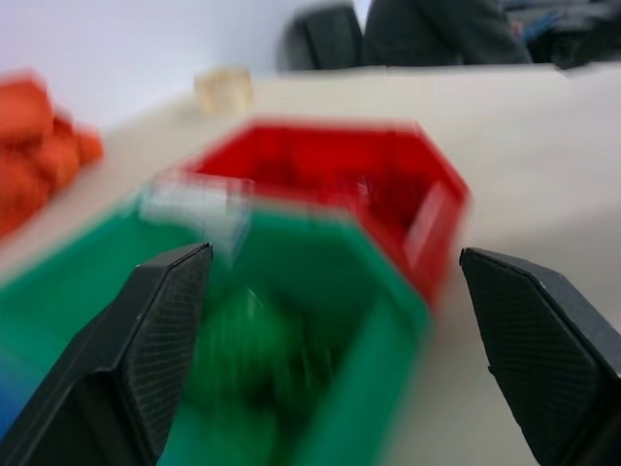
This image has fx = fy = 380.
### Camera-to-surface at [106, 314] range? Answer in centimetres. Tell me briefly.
Somewhere near 6.4 centimetres.

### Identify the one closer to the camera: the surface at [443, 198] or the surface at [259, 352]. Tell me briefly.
The surface at [259, 352], it seems.

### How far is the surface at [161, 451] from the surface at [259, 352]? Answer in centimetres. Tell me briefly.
Close to 12.4 centimetres.

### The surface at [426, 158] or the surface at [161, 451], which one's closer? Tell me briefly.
Pretty sure it's the surface at [161, 451].

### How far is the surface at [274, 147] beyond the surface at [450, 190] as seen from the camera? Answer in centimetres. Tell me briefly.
My estimate is 6.2 centimetres.

